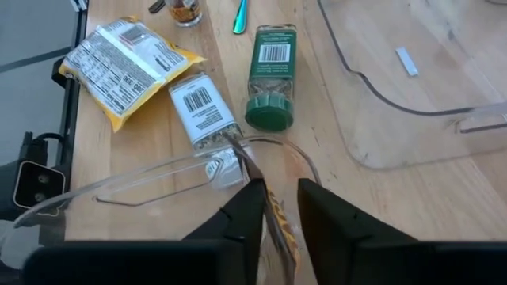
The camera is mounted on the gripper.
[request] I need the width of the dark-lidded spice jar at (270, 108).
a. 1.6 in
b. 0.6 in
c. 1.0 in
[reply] a. 1.6 in
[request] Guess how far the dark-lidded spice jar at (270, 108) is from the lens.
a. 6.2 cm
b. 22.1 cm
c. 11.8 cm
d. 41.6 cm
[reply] b. 22.1 cm
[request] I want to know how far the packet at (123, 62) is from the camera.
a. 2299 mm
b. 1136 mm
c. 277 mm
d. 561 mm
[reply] c. 277 mm
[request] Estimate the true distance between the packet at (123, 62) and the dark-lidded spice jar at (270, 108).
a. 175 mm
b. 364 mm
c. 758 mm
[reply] a. 175 mm
